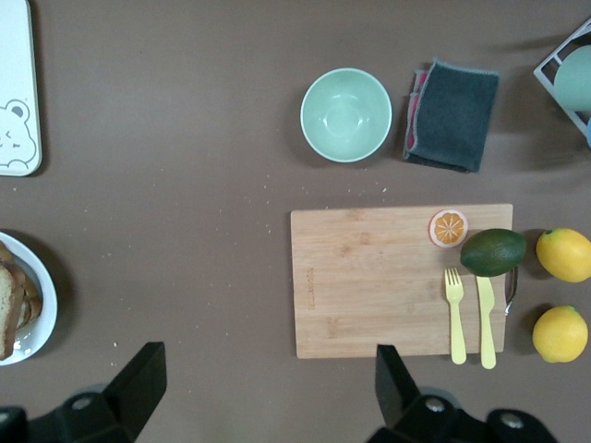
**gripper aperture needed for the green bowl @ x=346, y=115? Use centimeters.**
12.0 cm

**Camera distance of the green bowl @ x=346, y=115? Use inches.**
20.0 in

